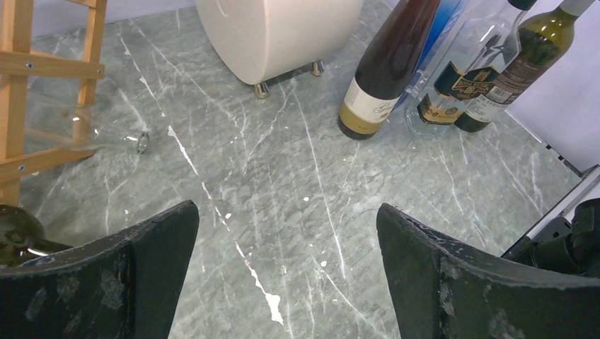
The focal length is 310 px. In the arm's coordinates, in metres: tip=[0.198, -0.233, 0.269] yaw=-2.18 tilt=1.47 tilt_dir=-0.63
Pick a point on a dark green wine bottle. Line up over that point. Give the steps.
Dark green wine bottle: at (25, 246)
Spot straight below the gripper: (250, 302)
Error right in the picture ~ -0.208 m
Error up in the picture ~ 0.022 m
Picture right, in the arm's axes = (cos(yaw), sin(yaw)) = (cos(-2.18), sin(-2.18)) = (-0.572, -0.820)
Picture up, in the arm's axes = (-sin(yaw), cos(yaw)) = (0.820, -0.572)
Move = error right * picture right + error up * picture up = -0.208 * (-0.572, -0.820) + 0.022 * (0.820, -0.572) = (0.137, 0.158) m
Goal = tip + move = (0.198, -0.233) + (0.137, 0.158) = (0.335, -0.075) m
Length of the move = sqrt(0.137**2 + 0.158**2) = 0.209 m
Lined up to begin with (within 0.02 m)? 0.209 >= 0.02, so no
